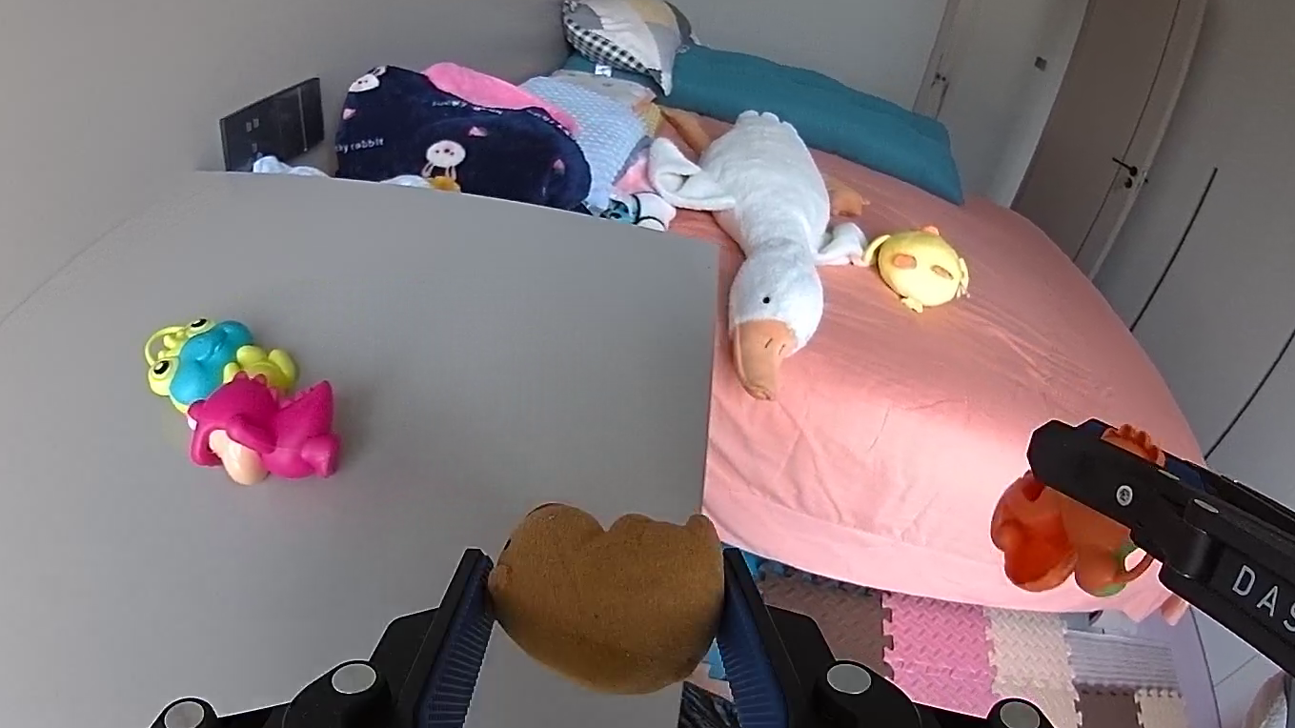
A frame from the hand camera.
camera to the brown plush toy located at <615, 608> distance pls
1: 101 millimeters 2: 47 millimeters
1: 101 millimeters

I need the length of the brown plush toy located at <615, 608>.
1: 81 millimeters 2: 149 millimeters 3: 276 millimeters 4: 44 millimeters
4: 44 millimeters

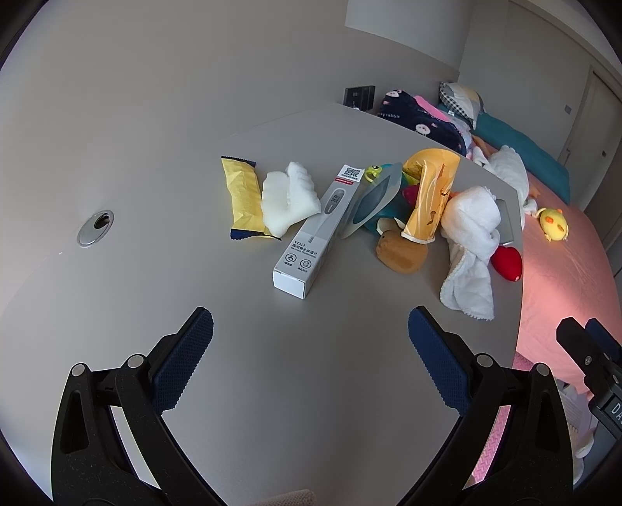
camera to the white towel located at <471, 218> distance pls
1: 175 millimeters 2: 289 millimeters
1: 175 millimeters

